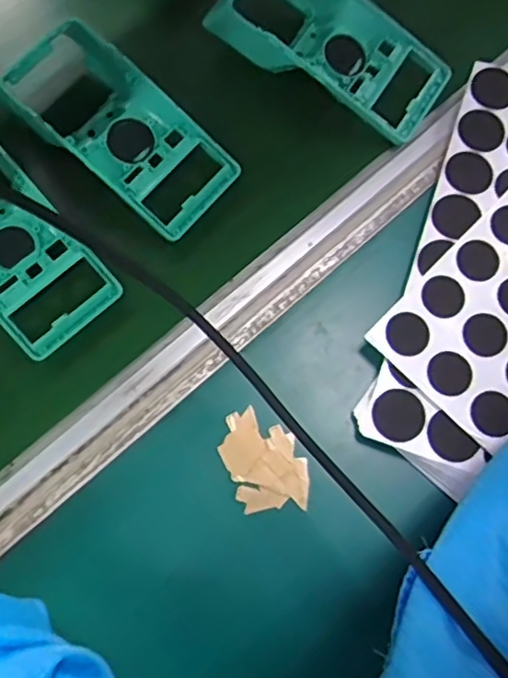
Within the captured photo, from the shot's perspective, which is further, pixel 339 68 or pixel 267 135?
pixel 267 135

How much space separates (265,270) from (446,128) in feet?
0.615

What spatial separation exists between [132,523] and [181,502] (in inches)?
1.37

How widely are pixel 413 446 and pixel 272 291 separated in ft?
0.486

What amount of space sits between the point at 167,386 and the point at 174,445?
0.136 feet

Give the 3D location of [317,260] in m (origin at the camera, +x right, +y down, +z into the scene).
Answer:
(0.047, -0.059, 0.468)

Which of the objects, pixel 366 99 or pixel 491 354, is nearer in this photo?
pixel 491 354

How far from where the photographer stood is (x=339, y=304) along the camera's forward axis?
0.453 metres

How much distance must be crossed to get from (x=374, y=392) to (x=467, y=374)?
2.49 inches

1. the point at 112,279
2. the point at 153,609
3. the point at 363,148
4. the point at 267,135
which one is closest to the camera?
the point at 153,609

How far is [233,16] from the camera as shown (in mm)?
477

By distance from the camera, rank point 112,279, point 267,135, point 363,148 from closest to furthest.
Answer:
point 112,279
point 363,148
point 267,135

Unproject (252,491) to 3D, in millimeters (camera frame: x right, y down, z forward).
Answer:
(-1, 101, 421)

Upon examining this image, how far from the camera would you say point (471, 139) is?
467mm

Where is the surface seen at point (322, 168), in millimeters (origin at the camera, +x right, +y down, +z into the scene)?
(63, -156, 573)

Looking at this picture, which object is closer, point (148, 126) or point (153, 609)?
point (153, 609)

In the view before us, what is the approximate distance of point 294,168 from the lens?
59.5 cm

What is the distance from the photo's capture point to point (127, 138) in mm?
483

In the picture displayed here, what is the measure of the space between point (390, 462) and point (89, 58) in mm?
392

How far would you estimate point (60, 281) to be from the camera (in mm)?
454

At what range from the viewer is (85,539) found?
42.2 cm

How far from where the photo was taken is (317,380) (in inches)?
17.73

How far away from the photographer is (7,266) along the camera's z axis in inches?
18.06
